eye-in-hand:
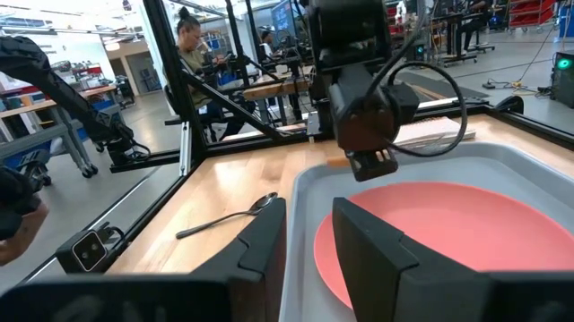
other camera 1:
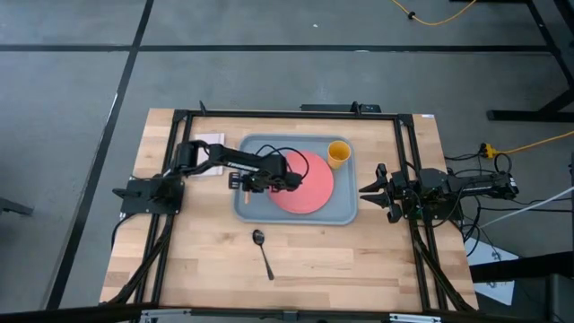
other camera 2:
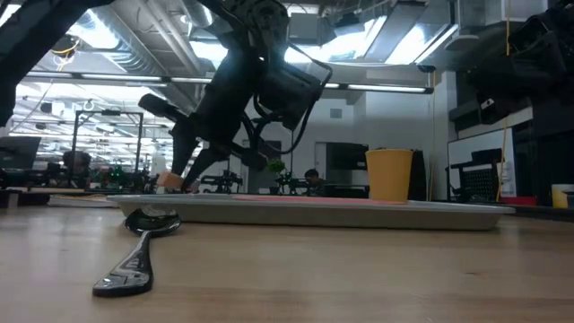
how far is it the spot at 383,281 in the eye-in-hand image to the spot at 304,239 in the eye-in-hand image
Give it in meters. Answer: 0.329 metres
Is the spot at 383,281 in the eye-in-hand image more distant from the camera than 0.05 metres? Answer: Yes
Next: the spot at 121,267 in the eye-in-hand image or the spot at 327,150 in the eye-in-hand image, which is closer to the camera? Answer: The spot at 121,267 in the eye-in-hand image
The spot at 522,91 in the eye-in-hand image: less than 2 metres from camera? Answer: No
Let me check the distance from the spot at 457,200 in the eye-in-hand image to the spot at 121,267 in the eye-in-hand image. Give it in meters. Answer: 0.476 metres
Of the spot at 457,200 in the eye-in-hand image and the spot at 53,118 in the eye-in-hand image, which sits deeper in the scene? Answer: The spot at 53,118 in the eye-in-hand image
